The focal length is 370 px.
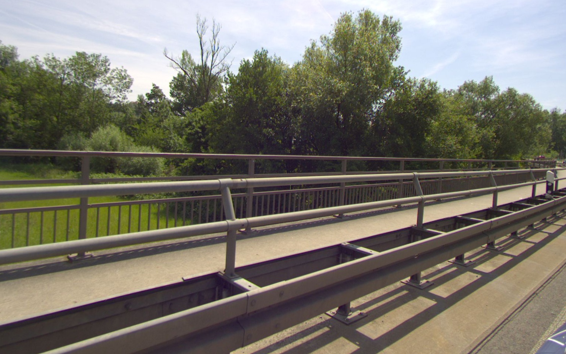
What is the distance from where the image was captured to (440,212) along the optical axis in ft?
29.3

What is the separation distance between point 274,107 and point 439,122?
38.6 ft

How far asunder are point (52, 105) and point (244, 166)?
156 ft

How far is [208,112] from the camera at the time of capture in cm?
2582

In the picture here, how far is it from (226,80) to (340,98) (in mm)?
8834

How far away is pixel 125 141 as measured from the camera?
159 ft

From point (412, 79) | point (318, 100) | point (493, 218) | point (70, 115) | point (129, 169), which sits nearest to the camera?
point (493, 218)

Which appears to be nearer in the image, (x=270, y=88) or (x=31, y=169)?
(x=270, y=88)

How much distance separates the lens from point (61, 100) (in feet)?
193

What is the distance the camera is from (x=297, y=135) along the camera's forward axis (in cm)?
2433

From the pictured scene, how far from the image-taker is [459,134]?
2561cm

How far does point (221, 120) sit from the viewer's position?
86.2ft

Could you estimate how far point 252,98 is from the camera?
79.2ft

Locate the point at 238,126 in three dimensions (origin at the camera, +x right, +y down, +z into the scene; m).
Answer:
(-3.01, -3.21, 24.33)

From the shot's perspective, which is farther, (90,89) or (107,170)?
(90,89)

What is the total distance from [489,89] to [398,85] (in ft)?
124

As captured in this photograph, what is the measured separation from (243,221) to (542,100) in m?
49.0

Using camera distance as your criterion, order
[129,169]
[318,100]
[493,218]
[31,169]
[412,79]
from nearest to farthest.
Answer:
[493,218]
[318,100]
[412,79]
[129,169]
[31,169]

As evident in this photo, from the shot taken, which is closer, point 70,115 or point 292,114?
point 292,114

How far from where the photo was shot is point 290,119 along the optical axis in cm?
2560

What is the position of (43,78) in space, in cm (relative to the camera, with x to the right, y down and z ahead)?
(-3863, -1523, 5669)

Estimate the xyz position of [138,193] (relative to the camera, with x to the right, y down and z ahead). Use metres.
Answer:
(-14.00, 1.59, 35.17)

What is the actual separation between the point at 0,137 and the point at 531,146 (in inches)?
3188
